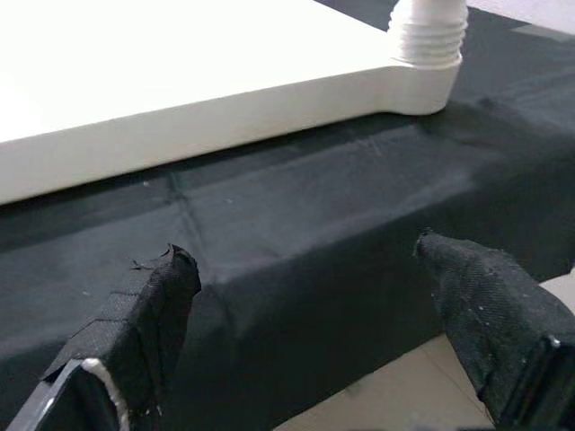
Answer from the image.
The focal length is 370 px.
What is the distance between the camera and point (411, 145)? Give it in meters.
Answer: 0.257
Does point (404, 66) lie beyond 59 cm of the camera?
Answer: No.
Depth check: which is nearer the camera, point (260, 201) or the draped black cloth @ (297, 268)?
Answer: draped black cloth @ (297, 268)
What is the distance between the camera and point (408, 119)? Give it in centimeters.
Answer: 28.2
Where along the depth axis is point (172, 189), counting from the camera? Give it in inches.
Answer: 8.7
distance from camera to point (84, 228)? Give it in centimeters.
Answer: 19.9
